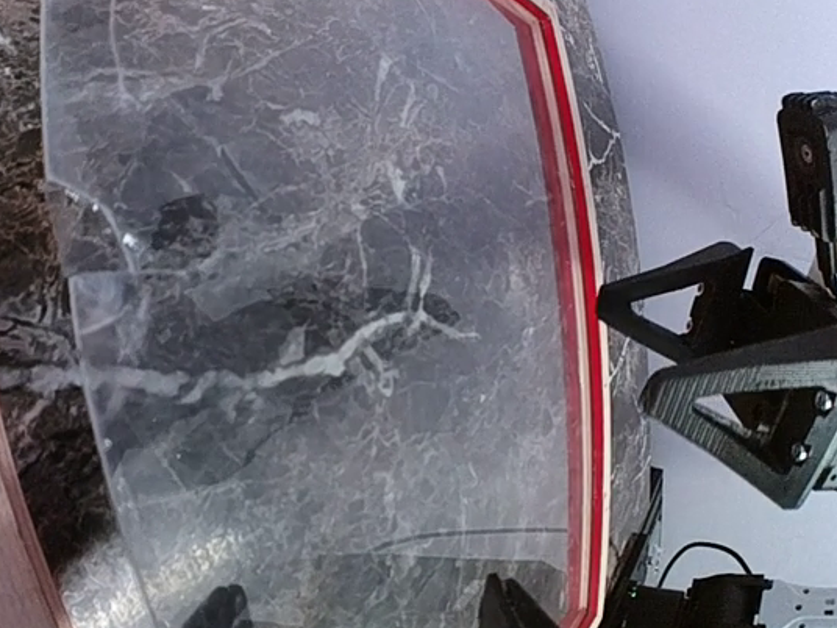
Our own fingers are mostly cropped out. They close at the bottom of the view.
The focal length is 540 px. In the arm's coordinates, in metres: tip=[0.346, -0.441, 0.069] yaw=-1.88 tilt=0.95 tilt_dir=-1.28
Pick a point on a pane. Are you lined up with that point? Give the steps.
Pane: at (295, 166)
Going straight down, the gripper lands at: (214, 546)
Gap right in the image: about 0.027 m
Gap up in the image: about 0.103 m
Image right, in the arm's axes = (cos(yaw), sin(yaw)) = (cos(-1.88), sin(-1.88)) = (-0.304, -0.953)
Image up, in the arm's axes = (-sin(yaw), cos(yaw)) = (0.953, -0.304)
Move = gap right * image right + gap up * image up = 0.027 * (-0.304, -0.953) + 0.103 * (0.953, -0.304) = (0.090, -0.057) m
Goal = tip + move = (0.346, -0.441) + (0.090, -0.057) = (0.436, -0.498) m
Length of the move = sqrt(0.090^2 + (-0.057)^2) = 0.107 m
Lined up (within 0.02 m)? 0.107 >= 0.02, so no
